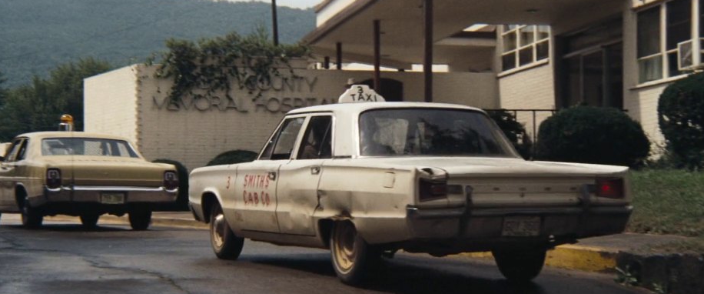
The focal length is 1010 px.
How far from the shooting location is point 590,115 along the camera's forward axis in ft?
60.6

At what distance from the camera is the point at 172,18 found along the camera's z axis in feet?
13.5

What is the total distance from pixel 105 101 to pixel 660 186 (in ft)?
58.5

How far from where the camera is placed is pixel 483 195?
6794mm

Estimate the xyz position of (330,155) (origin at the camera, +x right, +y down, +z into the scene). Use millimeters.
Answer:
(-170, 71, 8157)

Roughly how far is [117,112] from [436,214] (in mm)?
21817

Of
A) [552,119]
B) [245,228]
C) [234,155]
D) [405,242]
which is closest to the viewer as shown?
[405,242]

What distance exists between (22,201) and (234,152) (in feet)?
30.5

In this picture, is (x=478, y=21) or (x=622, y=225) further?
(x=478, y=21)

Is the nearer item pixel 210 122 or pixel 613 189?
pixel 613 189

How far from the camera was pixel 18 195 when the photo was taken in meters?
14.9

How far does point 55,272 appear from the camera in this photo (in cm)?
818

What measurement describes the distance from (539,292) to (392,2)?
51.0 feet

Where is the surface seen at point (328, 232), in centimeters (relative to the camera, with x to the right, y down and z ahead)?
(-19, 69, 812)

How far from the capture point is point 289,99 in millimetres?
26538

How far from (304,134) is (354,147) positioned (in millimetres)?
972

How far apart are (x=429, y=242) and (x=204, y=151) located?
19.7 meters

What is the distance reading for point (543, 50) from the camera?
1071 inches

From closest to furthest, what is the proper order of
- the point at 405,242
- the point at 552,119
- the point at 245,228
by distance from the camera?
1. the point at 405,242
2. the point at 245,228
3. the point at 552,119

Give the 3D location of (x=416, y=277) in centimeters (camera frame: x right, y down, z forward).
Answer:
(53, 108, 840)

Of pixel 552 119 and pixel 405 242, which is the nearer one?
pixel 405 242

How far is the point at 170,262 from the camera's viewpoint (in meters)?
9.18

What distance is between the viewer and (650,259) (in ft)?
25.8
